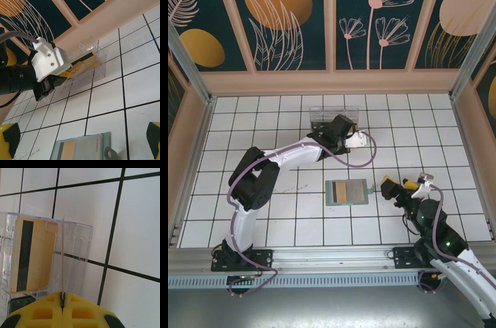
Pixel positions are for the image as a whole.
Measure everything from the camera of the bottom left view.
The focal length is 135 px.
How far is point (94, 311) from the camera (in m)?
0.067
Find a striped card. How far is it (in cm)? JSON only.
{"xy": [34, 256], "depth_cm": 16.3}
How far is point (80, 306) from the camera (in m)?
0.072
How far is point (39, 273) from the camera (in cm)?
17.1
